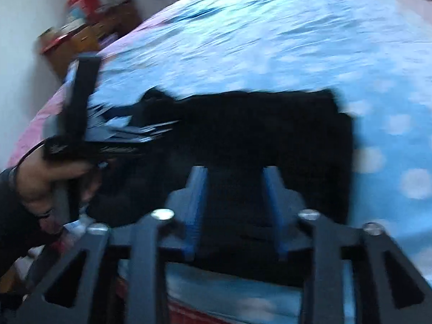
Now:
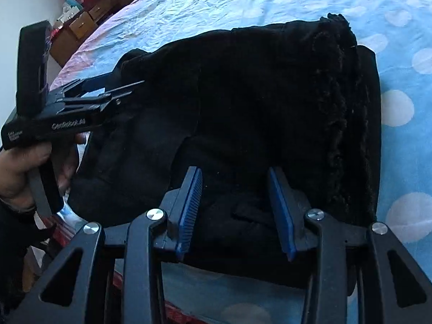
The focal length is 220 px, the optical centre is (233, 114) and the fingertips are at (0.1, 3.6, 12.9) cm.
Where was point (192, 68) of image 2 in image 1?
[213, 116]
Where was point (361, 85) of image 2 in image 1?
[342, 142]
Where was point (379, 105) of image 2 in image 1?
[357, 158]
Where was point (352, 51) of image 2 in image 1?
[338, 116]
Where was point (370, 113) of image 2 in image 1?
[348, 162]
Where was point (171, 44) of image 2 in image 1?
[200, 96]
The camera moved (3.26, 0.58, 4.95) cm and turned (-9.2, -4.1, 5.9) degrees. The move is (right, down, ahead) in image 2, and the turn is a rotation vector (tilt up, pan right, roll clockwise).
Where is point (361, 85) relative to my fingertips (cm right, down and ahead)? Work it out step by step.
Same point in image 1: (342, 142)
Lens distortion: too large to triangulate
Depth by eye ≈ 12.0 cm
Right of the camera ≈ 8.0 cm
Down from the camera ≈ -1.8 cm
From the fingertips = (right, down, depth) − fingertips = (8.0, -1.8, 12.0) − (0.1, 3.6, 12.9) = (7.9, -5.4, -0.9) cm
Would closing now pinch that exact spot? no
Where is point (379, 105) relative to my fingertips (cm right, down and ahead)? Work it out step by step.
Same point in image 1: (357, 158)
Lens distortion: too large to triangulate
Depth by eye ≈ 11.9 cm
Right of the camera ≈ 9.4 cm
Down from the camera ≈ -0.5 cm
From the fingertips = (right, down, depth) − fingertips = (9.4, -0.5, 11.9) − (0.1, 3.6, 12.9) = (9.3, -4.1, -1.0) cm
Would closing now pinch that exact spot? no
